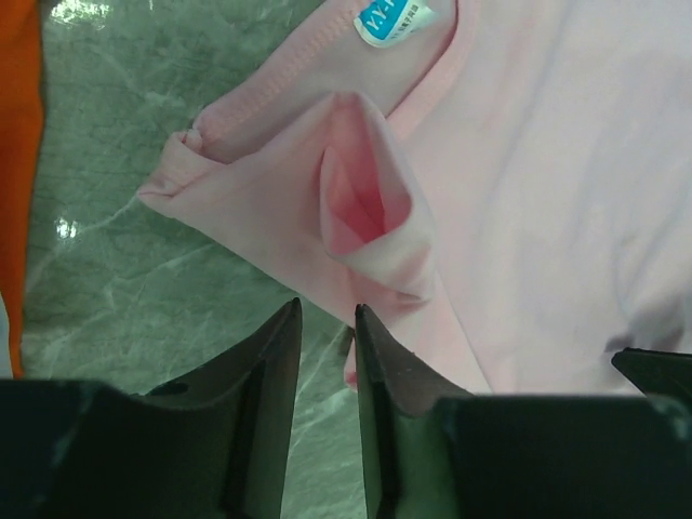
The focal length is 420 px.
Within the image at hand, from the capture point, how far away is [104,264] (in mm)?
172

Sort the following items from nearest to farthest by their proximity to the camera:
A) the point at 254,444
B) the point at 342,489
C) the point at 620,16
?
the point at 254,444 < the point at 620,16 < the point at 342,489

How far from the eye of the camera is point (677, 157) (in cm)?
30.6

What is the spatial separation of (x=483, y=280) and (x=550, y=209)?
0.207ft

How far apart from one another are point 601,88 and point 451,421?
0.283 metres

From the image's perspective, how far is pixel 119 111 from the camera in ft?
0.503

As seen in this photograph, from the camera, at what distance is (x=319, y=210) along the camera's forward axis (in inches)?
7.40

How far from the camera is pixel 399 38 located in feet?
0.562

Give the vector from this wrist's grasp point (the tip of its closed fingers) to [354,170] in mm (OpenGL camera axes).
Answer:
(10, 55, -23)

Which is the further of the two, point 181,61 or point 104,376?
point 104,376

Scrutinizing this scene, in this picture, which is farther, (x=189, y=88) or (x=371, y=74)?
(x=371, y=74)

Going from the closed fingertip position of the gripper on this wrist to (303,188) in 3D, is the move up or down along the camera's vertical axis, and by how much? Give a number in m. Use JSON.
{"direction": "up", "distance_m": 0.049}

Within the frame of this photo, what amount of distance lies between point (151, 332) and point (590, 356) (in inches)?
13.93

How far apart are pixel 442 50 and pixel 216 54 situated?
10.3 centimetres

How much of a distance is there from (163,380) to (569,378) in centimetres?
32.9

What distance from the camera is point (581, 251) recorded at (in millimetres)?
302

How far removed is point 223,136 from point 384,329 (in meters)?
0.107

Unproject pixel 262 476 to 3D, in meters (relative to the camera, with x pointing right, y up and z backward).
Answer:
(-0.017, -0.044, -0.086)

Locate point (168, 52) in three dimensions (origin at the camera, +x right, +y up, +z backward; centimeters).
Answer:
(-6.4, 7.6, -15.2)

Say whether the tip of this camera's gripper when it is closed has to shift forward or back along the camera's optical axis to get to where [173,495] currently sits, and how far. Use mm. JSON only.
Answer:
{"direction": "back", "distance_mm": 98}

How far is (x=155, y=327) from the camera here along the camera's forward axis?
19.2 cm

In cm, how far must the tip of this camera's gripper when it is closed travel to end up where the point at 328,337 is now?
9.1

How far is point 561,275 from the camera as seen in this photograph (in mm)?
303

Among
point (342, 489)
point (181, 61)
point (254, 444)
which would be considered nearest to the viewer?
point (254, 444)

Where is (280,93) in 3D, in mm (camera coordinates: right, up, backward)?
(-26, 70, -174)

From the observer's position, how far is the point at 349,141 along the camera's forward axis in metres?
0.170

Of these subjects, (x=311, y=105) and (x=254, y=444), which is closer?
(x=254, y=444)
